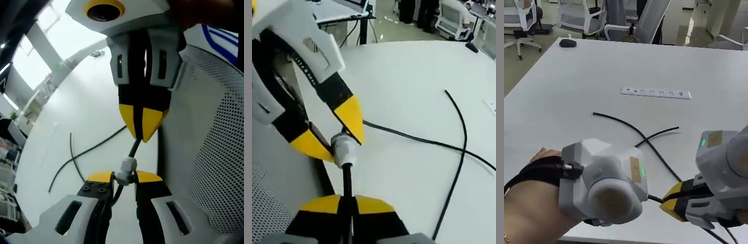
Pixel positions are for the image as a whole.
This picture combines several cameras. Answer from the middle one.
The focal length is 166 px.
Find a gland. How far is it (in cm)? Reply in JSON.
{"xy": [344, 150], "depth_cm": 13.5}
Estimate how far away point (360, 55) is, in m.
0.564
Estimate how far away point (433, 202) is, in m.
0.255
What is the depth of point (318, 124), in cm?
36.1
